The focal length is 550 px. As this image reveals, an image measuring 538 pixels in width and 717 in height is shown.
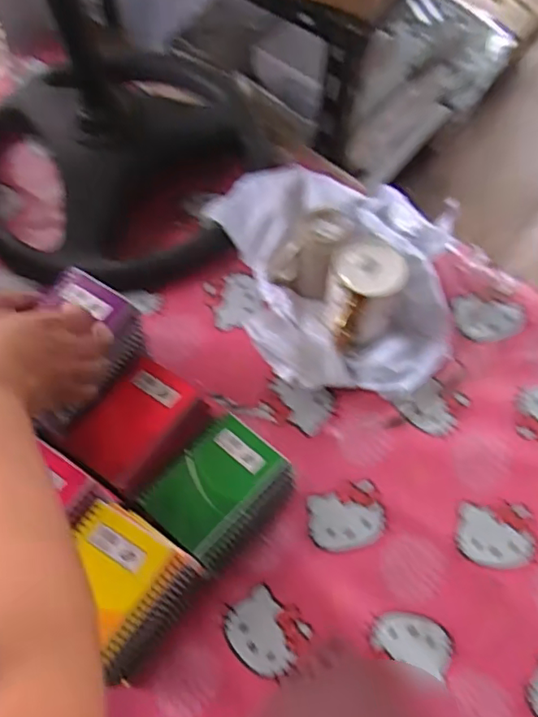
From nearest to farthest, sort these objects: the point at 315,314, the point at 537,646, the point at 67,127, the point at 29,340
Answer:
the point at 29,340 < the point at 537,646 < the point at 315,314 < the point at 67,127

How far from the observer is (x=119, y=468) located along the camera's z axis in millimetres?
546

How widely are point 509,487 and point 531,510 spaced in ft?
0.106

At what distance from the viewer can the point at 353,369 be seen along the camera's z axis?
0.646 m

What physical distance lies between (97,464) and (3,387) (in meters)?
0.169

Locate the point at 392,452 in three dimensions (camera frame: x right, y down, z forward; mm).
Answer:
(139, 110, 607)

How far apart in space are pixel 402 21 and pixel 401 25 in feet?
0.034

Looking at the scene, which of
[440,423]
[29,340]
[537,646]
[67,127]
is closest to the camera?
[29,340]

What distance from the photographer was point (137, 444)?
1.821ft

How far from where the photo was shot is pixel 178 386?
0.591m

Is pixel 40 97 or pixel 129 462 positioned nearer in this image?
pixel 129 462

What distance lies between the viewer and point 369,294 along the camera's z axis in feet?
1.985

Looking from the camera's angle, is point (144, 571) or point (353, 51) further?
point (353, 51)

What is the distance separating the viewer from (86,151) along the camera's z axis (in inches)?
29.69

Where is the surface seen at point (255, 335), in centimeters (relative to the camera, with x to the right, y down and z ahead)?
(-1.5, -2.0, 63.0)

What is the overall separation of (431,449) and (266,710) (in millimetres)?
325

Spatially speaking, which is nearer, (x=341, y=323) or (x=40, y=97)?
(x=341, y=323)

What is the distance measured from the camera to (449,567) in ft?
1.781

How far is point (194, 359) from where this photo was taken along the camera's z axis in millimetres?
671

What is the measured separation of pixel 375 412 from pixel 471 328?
16.7 centimetres

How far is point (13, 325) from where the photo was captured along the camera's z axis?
43.6 cm

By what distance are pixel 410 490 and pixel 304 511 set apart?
120mm

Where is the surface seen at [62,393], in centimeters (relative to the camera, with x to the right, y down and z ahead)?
(-17.4, 3.3, 46.7)
